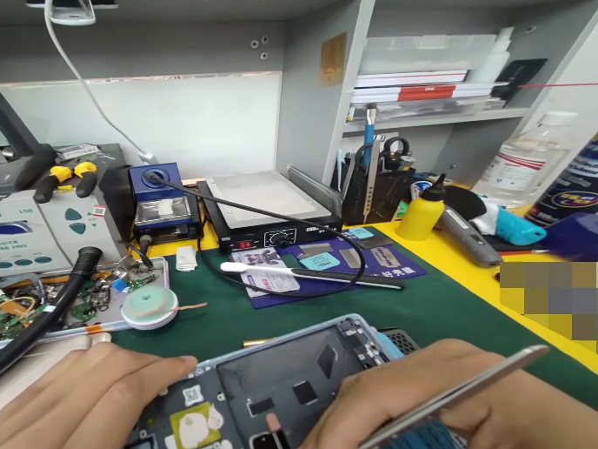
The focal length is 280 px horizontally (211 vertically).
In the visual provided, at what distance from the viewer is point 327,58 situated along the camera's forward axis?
338 mm

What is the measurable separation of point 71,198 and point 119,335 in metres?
0.173

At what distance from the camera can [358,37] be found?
299mm

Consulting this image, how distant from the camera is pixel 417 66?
1.215 feet

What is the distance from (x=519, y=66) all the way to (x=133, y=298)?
2.108 ft

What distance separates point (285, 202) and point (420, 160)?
1.305 feet

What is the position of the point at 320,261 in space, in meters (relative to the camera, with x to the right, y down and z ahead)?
(0.021, 0.056, 0.346)

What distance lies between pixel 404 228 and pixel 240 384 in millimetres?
329

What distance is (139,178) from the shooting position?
340 mm

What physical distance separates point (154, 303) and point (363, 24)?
41.2cm

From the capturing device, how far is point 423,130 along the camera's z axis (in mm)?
610

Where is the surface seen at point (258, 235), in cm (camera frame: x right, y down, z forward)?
(-5.1, 1.8, 33.7)

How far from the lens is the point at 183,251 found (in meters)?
0.333

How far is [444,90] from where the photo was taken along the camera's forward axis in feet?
1.279

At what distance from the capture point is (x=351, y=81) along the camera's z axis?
331mm

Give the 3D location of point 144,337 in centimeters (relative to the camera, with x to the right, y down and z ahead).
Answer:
(-13.5, 13.3, 22.7)

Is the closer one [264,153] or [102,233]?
[102,233]

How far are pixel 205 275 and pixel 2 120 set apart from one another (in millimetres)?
291

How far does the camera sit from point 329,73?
34.3 centimetres
